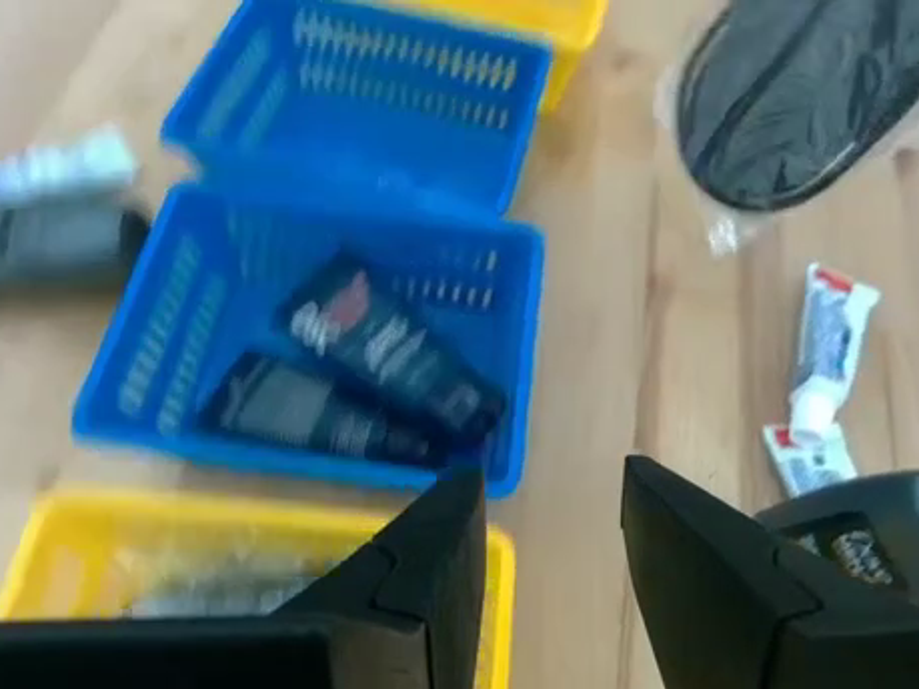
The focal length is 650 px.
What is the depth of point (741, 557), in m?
0.070
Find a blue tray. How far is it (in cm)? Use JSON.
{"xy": [237, 247], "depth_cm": 28.2}
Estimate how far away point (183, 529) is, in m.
0.213
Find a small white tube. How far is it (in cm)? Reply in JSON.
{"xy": [841, 301], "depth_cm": 31.7}
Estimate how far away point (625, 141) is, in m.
0.365
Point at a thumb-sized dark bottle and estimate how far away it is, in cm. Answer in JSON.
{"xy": [909, 527], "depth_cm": 17.2}
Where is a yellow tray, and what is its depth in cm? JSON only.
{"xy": [99, 537], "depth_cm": 21.7}
